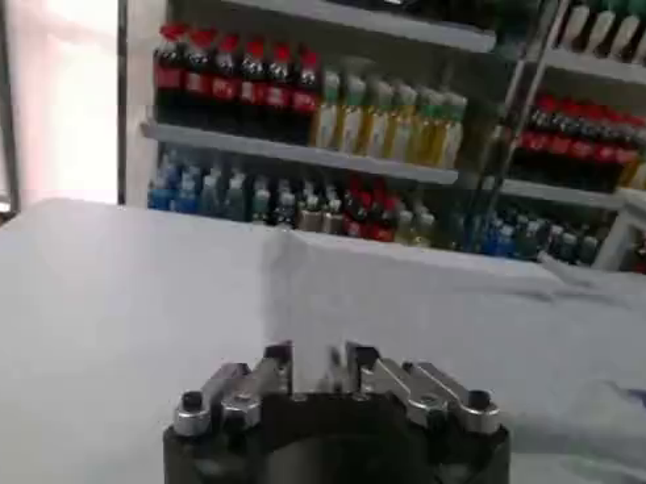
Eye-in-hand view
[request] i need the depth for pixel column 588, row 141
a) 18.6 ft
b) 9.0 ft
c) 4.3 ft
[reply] c)
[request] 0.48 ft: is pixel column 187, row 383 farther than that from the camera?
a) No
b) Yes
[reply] b)
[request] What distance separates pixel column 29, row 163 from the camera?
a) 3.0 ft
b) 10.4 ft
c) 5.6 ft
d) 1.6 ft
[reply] c)
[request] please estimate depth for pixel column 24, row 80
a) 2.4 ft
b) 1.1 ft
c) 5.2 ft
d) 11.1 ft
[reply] c)
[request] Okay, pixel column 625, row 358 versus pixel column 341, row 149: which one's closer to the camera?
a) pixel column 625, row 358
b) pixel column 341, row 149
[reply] a)
